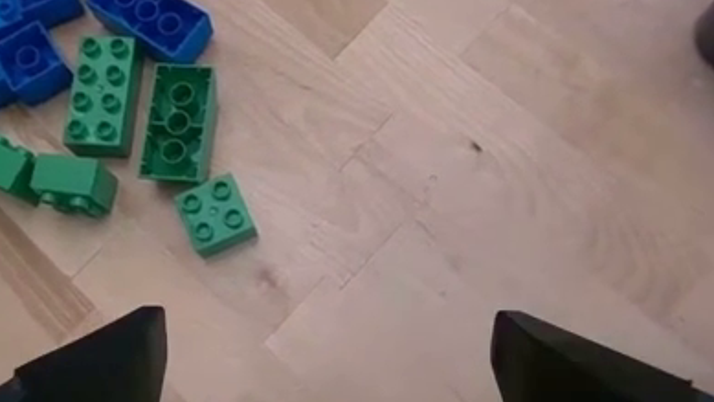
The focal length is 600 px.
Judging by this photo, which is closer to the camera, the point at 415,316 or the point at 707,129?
the point at 415,316

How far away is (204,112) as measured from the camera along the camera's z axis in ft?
1.004

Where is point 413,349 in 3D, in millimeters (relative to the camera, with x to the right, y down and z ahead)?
(27, 74, 298)

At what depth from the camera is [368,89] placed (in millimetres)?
336

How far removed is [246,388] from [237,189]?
0.326 ft

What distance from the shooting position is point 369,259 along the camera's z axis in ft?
1.015

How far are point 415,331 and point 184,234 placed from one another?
0.427 feet

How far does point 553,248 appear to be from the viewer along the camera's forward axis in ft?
1.041

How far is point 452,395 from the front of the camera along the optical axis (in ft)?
0.963

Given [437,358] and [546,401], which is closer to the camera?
[546,401]

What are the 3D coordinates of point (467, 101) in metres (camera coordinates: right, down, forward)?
(0.059, -0.054, 0.337)

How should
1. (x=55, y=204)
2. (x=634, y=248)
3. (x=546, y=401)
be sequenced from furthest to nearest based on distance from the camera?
(x=634, y=248) → (x=55, y=204) → (x=546, y=401)

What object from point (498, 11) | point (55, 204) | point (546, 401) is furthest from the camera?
point (498, 11)

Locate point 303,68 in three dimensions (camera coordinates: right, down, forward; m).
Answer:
(-0.031, -0.075, 0.337)

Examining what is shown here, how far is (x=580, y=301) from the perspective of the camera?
31.0 centimetres

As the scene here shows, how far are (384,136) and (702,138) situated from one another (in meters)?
0.168

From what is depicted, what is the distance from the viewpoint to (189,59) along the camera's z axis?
32.3 centimetres

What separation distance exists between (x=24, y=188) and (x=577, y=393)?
28.7 centimetres

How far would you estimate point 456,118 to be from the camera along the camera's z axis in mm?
334

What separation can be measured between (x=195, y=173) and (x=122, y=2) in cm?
11.3

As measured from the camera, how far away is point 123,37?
0.312 meters

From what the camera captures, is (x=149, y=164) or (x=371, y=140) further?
(x=371, y=140)

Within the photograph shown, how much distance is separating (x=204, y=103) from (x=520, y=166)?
0.171 m
